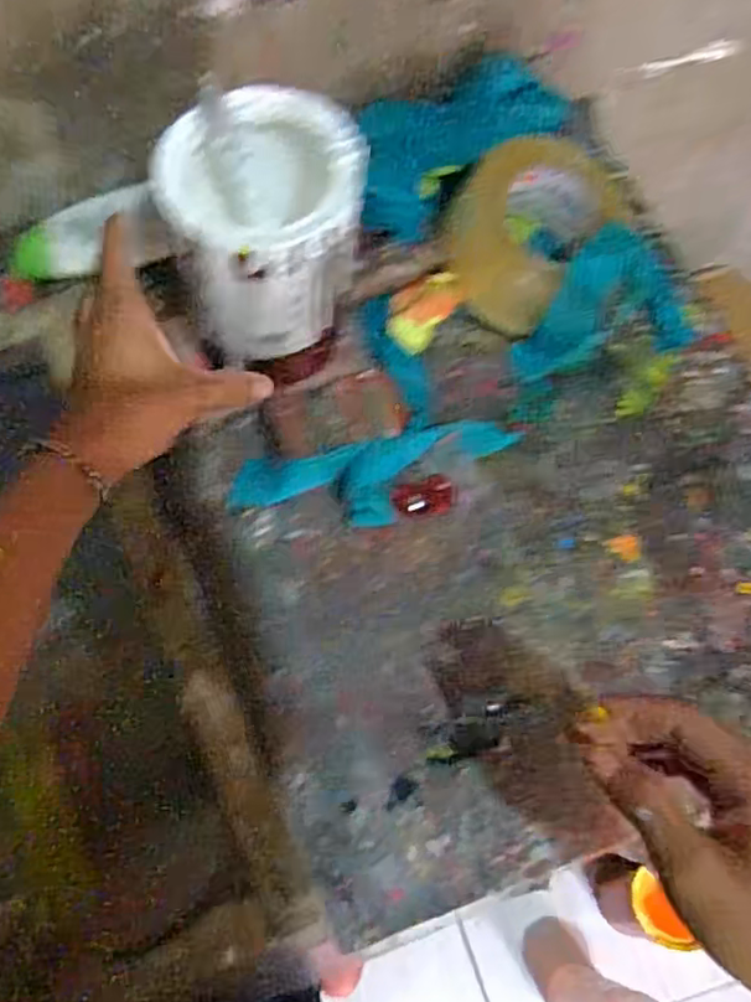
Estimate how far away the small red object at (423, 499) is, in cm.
52.9
